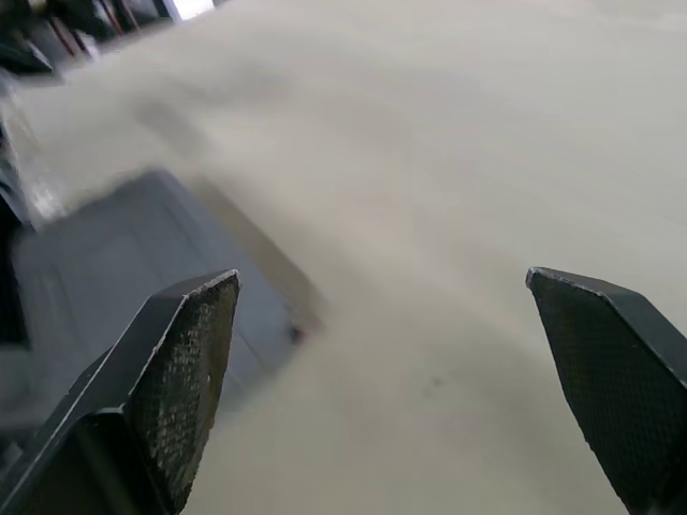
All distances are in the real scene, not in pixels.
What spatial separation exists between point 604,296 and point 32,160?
592mm

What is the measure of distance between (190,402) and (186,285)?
22 mm

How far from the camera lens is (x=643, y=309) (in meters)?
0.069

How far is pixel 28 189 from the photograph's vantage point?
438 mm

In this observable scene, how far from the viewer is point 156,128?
18.03 inches

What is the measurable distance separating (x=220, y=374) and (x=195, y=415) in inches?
0.58

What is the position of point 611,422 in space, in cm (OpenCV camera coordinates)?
(4.6, 2.8, 7.0)

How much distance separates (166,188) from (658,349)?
0.312 meters

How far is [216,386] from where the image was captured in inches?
3.27

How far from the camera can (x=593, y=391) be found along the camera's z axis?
7.5 centimetres

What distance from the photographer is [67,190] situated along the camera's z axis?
41.5 centimetres

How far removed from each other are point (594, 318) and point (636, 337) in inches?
0.42

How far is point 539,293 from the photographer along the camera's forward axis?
0.319 ft

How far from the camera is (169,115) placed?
474 millimetres

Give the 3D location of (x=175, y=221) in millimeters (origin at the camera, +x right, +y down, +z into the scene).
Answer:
(-113, -24, 283)

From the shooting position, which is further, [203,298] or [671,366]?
[203,298]

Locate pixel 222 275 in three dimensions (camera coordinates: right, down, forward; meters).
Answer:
(-0.027, 0.004, 0.094)

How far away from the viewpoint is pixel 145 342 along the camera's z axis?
0.062m

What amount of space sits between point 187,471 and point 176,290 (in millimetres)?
31
